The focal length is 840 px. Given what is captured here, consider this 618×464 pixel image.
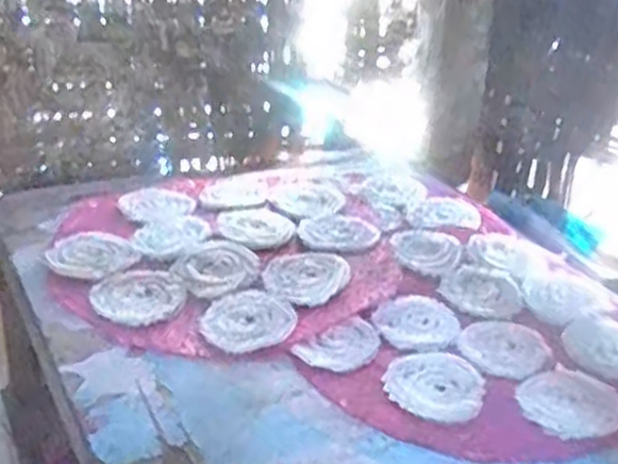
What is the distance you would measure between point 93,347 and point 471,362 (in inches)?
12.62

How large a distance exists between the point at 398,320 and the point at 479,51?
0.645m

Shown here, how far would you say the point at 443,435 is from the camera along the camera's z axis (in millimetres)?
637

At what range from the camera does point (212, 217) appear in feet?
2.926

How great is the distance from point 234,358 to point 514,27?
2.451 ft

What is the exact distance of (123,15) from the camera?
1157 millimetres

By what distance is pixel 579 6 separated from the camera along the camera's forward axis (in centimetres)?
110.5

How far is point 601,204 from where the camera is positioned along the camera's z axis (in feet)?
3.845

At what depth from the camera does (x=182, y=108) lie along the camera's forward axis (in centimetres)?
124.0

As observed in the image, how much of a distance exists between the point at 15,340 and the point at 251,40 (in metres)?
0.543

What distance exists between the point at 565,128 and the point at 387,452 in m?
0.723

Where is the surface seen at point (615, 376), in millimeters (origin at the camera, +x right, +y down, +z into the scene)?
(257, 121, 699)

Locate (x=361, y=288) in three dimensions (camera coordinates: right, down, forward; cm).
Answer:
(4.9, 5.3, 78.2)

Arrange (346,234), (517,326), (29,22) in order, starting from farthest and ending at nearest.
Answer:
(29,22)
(346,234)
(517,326)

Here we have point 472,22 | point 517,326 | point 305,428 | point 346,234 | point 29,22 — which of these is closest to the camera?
point 305,428

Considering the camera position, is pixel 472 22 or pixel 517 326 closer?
pixel 517 326

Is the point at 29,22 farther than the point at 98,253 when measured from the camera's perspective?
Yes

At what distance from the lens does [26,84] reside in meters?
1.153

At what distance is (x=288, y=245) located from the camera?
2.780ft

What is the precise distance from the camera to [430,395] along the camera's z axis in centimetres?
66.8

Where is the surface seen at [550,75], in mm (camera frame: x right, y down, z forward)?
(344, -224, 1190)

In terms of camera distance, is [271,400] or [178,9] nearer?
[271,400]

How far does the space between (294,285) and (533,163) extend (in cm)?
61.4
